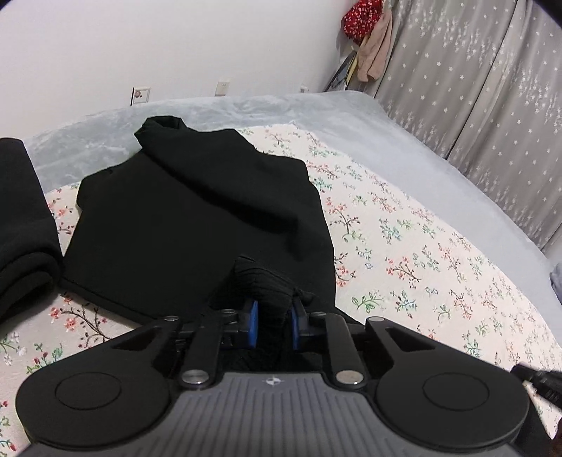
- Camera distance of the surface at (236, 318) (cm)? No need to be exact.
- 11 centimeters.
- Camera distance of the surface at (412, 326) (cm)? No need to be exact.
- 26 centimeters.
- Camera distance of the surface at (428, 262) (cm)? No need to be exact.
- 35 centimeters.
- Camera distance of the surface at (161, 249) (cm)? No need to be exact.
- 20 centimeters.
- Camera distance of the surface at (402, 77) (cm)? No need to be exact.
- 157 centimeters.
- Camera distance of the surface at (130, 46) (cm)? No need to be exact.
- 67 centimeters.
